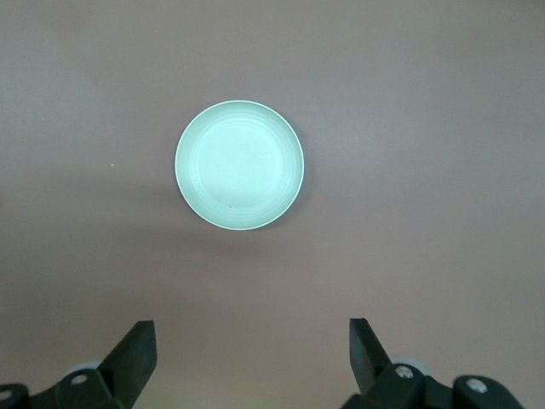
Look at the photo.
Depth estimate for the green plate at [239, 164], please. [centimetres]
around 59.4 centimetres
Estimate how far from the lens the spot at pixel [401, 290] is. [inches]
around 24.8 inches
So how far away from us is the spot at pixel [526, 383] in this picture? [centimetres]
around 65.4 centimetres
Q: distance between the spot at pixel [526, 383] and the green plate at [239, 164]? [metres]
around 0.713 metres
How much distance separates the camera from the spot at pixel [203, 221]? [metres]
around 0.612 metres
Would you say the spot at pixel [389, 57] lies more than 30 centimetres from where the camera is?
yes
